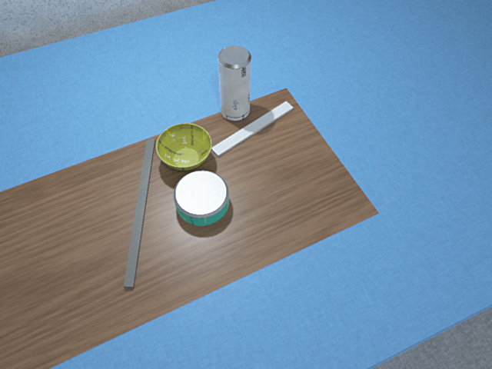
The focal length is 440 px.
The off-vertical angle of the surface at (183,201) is 89 deg.
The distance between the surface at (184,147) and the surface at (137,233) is 172 millimeters.
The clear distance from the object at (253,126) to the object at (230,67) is 16 millimeters.
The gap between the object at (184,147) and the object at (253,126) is 18 millimeters.
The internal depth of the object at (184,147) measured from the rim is 37 millimeters.
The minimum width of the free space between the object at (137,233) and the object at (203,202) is 47 millimeters.
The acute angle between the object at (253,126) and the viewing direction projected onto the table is 49 deg.
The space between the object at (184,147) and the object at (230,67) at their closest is 64 millimeters.
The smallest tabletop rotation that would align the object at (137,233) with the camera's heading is 1 deg.
